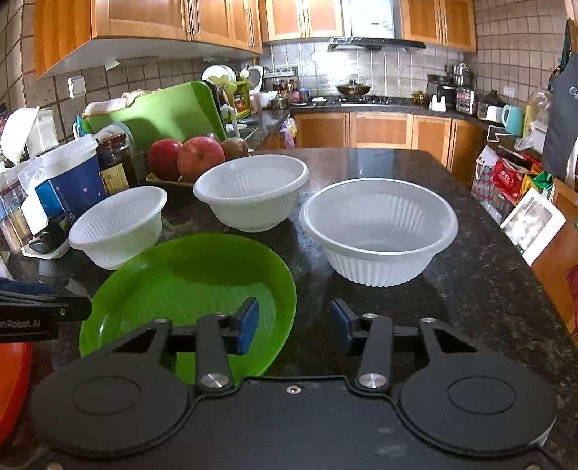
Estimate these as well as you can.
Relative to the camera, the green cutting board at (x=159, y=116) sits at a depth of 525 mm.
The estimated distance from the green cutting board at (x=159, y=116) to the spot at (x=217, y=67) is 1337 mm.
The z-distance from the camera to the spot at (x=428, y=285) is 212 mm.
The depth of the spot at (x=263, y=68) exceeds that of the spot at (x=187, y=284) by 2102 mm.
